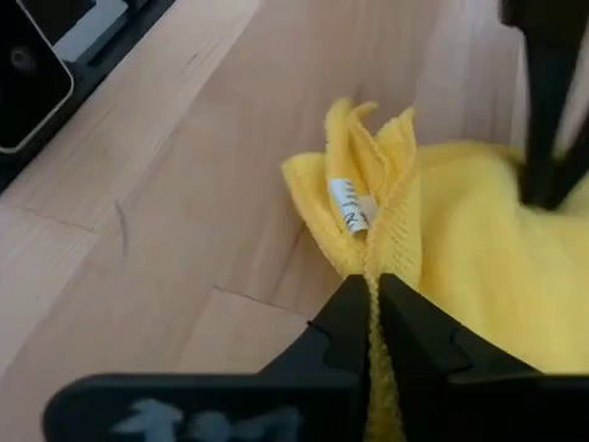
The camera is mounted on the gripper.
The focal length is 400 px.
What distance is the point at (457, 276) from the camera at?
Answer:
Roughly 5.0 inches
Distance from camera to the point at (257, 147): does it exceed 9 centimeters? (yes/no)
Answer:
Yes
